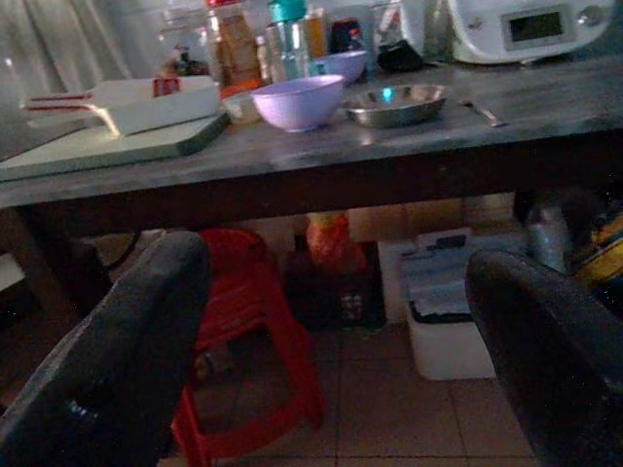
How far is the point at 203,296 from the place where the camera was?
0.317 feet

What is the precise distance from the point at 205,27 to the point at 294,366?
870 mm

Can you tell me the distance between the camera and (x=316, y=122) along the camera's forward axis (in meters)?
0.577

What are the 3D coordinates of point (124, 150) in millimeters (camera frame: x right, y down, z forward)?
(-287, -125, 599)

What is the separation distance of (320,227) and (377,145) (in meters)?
0.673

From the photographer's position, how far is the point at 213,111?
2.389 feet

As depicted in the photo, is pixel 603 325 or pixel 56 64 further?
pixel 56 64

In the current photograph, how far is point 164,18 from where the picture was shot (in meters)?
1.028

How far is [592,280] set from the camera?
90.8cm

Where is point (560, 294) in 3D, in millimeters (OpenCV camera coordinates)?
(46, 12, 74)

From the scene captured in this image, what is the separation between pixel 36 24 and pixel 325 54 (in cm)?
78.5

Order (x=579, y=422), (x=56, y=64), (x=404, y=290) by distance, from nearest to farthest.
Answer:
(x=579, y=422) → (x=404, y=290) → (x=56, y=64)

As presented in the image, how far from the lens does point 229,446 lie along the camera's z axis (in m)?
0.870

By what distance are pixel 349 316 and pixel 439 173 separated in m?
0.813

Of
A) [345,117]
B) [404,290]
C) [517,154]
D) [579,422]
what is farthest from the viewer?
[404,290]

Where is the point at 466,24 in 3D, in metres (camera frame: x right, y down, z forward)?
(0.305, -0.415, 0.786)

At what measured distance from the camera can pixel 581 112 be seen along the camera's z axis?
0.463 meters

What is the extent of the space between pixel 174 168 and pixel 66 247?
12.16 inches

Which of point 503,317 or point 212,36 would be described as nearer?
point 503,317

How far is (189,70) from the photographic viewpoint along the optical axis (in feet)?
3.174

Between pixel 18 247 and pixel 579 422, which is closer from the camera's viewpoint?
pixel 579 422

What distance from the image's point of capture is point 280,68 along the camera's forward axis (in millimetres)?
774

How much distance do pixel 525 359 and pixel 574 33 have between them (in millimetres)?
891
